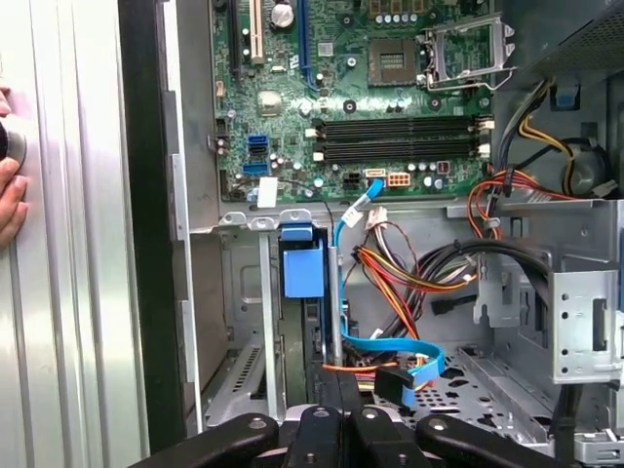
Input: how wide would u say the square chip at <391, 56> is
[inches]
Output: Around 1.6 inches, I'd say.
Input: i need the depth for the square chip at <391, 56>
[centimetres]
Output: The square chip at <391, 56> sits about 33.9 centimetres away.
